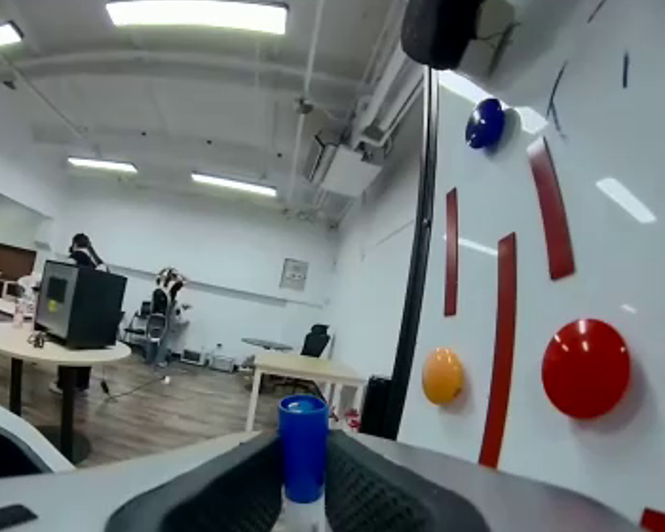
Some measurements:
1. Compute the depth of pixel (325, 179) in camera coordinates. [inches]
135 inches.
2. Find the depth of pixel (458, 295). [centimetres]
15 centimetres.
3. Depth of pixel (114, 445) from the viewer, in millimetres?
1485 millimetres.
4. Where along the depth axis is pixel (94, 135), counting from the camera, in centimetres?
352 centimetres.
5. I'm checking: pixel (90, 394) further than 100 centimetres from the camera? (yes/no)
Yes.
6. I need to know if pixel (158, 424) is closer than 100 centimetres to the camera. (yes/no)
No.
